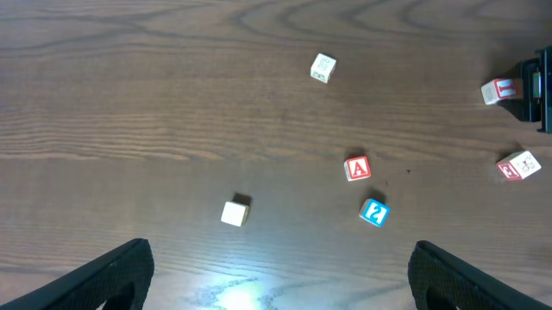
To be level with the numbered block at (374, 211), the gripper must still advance 25 cm.
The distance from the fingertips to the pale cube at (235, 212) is 33 cm.
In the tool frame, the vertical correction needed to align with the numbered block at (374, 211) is 17 cm down.
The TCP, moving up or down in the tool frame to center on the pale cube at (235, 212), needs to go 19 cm down.
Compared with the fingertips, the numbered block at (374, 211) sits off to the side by 14 cm to the right.
